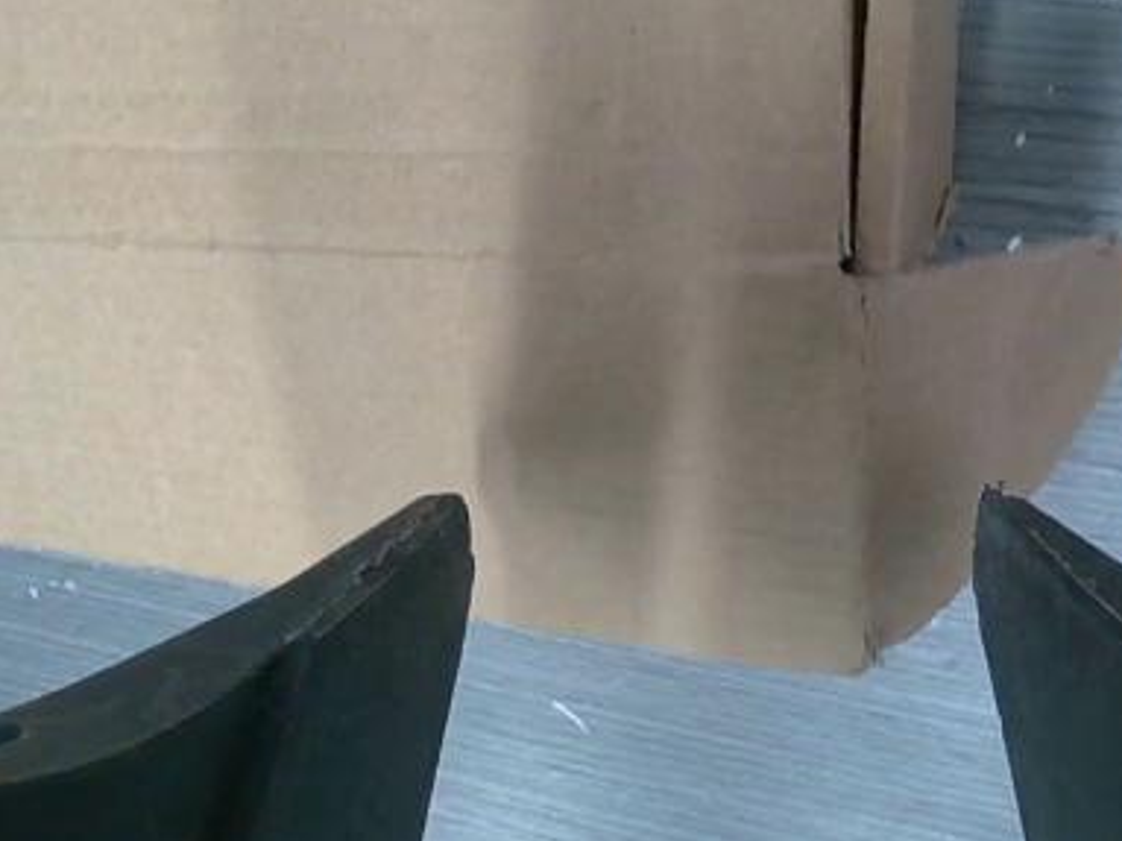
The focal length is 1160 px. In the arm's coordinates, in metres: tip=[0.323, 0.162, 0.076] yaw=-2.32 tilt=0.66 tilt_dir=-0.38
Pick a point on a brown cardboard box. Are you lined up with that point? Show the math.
Brown cardboard box: at (376, 83)
Where the gripper would land if lowered vertically: (717, 506)
Gap right in the picture ≈ -0.048 m
Gap up in the picture ≈ 0.054 m
Picture right, in the arm's axes = (cos(yaw), sin(yaw)) = (cos(-2.32), sin(-2.32)) = (-0.681, -0.732)
Picture up, in the arm's axes = (-sin(yaw), cos(yaw)) = (0.732, -0.681)
Move = gap right · picture right + gap up · picture up = -0.048 · (-0.681, -0.732) + 0.054 · (0.732, -0.681) = (0.072, -0.002) m
Target = tip + move = (0.323, 0.162) + (0.072, -0.002) = (0.395, 0.160) m
Length of the move = √(0.072² + (-0.002)²) = 0.072 m
Lined up (within 0.02 m)? 0.072 ≥ 0.02, so no
